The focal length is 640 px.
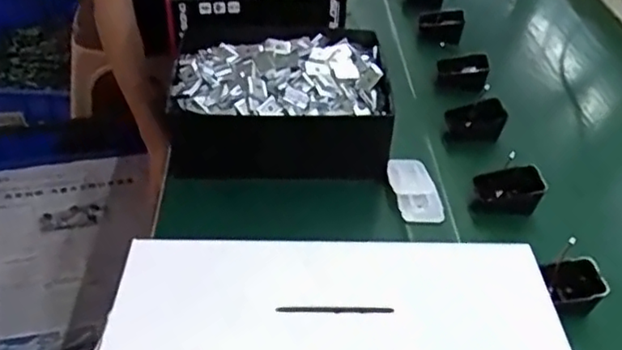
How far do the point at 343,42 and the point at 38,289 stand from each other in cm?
63.3

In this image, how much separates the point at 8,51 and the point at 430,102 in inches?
57.07

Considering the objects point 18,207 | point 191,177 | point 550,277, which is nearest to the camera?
point 550,277

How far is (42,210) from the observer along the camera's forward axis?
1.14m

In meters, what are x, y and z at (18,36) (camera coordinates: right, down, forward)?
(-0.878, -0.416, 1.921)

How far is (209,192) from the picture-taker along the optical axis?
68.3cm

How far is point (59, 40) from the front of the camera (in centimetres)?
195.3

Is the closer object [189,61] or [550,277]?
[550,277]

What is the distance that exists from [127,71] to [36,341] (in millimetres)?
492

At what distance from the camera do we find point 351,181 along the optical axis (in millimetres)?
697

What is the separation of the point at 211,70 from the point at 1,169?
25.85 inches

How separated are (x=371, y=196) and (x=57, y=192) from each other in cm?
70.5

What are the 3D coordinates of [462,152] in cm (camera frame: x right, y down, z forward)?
(18.4, -2.7, 78.0)

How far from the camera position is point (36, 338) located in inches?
37.36

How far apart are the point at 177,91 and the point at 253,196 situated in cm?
13.8

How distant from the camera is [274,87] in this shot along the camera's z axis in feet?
2.27

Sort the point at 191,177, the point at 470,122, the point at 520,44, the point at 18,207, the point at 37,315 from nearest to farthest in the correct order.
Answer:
the point at 191,177, the point at 470,122, the point at 37,315, the point at 18,207, the point at 520,44

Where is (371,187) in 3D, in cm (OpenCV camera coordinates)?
(6.5, 1.3, 68.6)

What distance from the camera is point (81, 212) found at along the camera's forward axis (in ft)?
3.81

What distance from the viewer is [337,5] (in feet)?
2.78

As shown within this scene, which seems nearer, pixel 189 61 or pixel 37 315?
pixel 189 61

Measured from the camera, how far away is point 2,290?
40.73 inches

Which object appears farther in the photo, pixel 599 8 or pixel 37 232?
pixel 599 8
